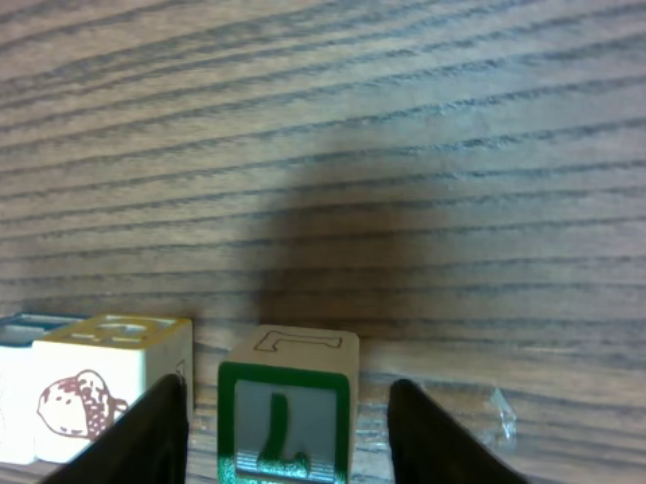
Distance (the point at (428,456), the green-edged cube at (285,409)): 0.03 m
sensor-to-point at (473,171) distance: 0.11 m
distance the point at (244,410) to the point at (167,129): 0.08 m
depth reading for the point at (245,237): 0.12 m
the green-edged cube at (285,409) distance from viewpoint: 0.09 m
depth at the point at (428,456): 0.07 m
